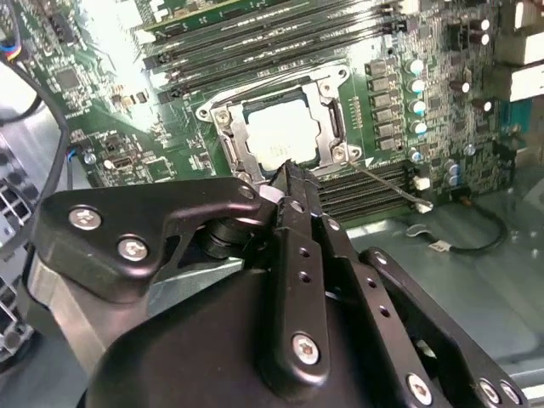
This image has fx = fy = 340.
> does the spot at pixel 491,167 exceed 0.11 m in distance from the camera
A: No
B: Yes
B
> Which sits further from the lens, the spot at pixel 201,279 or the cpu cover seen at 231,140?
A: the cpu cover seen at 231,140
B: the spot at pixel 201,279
B
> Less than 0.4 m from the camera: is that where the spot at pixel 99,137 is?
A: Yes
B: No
A
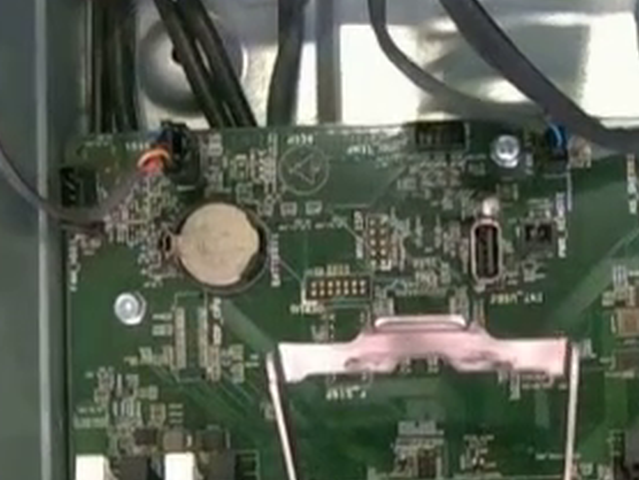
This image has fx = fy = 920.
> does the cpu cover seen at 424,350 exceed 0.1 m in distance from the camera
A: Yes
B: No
A
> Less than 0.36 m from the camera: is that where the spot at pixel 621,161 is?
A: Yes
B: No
A
